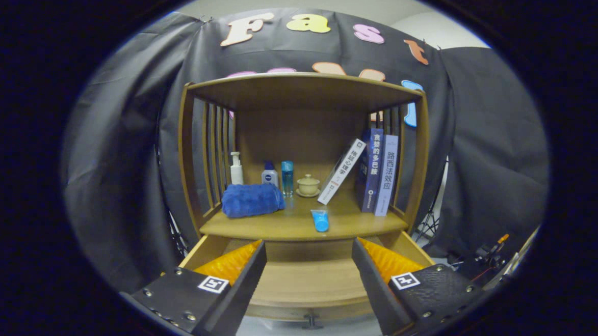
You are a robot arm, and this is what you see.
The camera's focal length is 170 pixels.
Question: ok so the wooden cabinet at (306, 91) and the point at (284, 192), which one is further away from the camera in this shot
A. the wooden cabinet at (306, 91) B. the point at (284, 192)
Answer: B

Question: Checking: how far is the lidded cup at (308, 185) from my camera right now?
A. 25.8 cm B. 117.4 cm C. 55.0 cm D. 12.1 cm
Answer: C

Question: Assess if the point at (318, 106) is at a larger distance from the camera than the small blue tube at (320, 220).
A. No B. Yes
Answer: B

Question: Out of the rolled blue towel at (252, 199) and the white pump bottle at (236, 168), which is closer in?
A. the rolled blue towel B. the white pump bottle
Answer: A

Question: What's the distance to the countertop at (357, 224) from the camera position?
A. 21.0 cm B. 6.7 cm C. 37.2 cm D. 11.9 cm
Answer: C

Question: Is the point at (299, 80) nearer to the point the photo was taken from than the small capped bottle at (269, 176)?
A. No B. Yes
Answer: B

